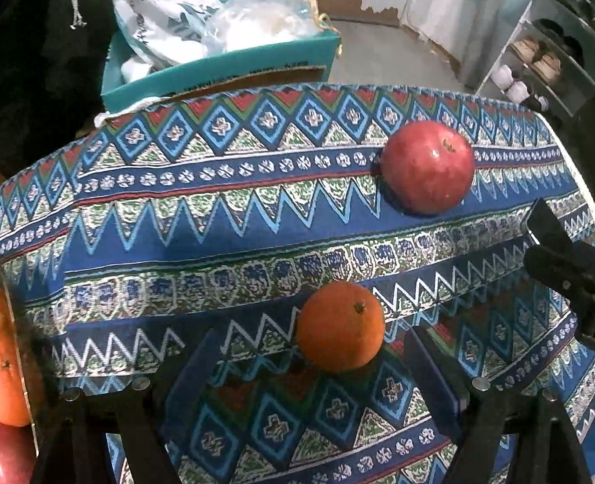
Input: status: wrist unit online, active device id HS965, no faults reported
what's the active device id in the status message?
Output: the active device id is HS965.
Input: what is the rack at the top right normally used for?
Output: it's normally used for storing shoes.
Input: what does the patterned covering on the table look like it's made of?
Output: it looks like it's made of woven or printed fabric.
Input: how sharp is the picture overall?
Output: fairly clear but a bit soft and grainy
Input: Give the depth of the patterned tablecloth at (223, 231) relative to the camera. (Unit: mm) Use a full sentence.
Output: The distance from the camera to the patterned tablecloth at (223, 231) is 164mm.
